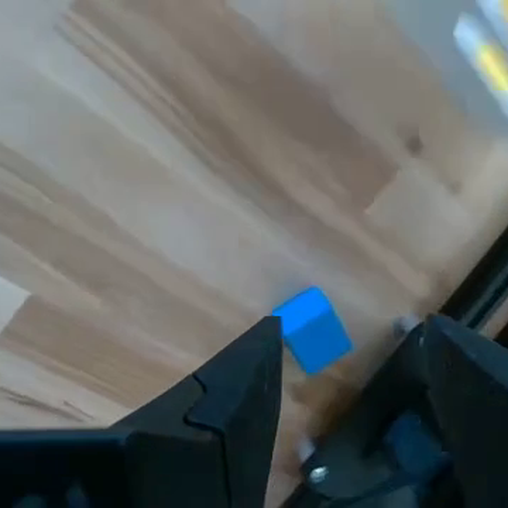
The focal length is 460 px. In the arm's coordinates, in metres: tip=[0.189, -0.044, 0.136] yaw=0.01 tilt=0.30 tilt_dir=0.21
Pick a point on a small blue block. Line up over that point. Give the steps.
Small blue block: at (316, 339)
Where the gripper would land: (251, 210)
Error right in the picture ≈ 0.028 m
Error up in the picture ≈ -0.068 m
Picture right, in the arm's axes = (cos(yaw), sin(yaw)) = (cos(0.01), sin(0.01)) = (1.000, 0.010)
Picture up, in the arm's axes = (-sin(yaw), cos(yaw)) = (-0.010, 1.000)
Move = error right × picture right + error up × picture up = 0.028 × (1.000, 0.010) + (-0.068) × (-0.010, 1.000) = (0.029, -0.068) m
New position = tip + move = (0.189, -0.044) + (0.029, -0.068) = (0.218, -0.112) m
Length of the move = √(0.029² + (-0.068)²) = 0.074 m
Lined up already (within 0.02 m)? 0.074 ≥ 0.02, so no
